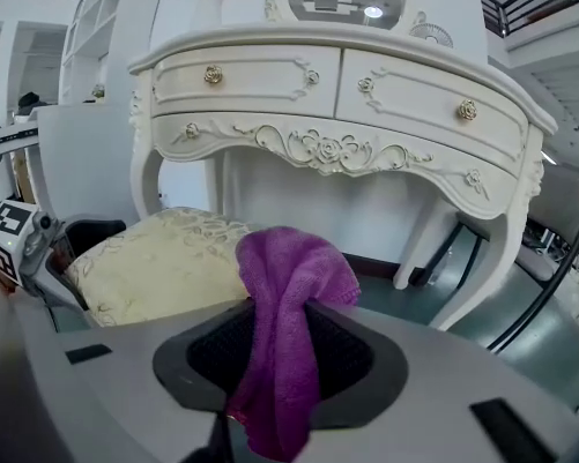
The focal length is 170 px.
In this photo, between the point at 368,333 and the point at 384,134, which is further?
the point at 384,134

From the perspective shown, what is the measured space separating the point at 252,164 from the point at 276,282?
28.14 inches

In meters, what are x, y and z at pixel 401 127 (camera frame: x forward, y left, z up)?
(0.218, -0.177, 0.157)

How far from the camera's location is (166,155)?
0.299 metres

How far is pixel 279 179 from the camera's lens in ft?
2.419

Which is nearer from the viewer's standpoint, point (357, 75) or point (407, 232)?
point (357, 75)

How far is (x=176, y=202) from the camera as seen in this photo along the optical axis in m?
0.922

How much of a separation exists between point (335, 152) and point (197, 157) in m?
0.258

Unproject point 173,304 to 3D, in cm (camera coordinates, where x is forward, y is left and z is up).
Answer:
(13.7, 10.5, -6.9)

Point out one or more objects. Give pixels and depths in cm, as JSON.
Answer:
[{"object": "seat", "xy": [162, 258], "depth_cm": 18.0}, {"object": "cloth", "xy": [282, 298], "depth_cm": 10.5}]

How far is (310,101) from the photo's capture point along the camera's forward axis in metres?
0.232

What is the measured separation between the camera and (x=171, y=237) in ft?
0.713

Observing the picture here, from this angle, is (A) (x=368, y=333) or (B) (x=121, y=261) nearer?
(A) (x=368, y=333)

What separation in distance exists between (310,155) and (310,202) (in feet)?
1.624

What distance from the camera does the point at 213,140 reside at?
10.85 inches

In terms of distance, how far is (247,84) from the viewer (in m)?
0.226

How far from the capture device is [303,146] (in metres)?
0.263

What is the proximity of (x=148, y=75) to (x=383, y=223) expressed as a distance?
3.120ft
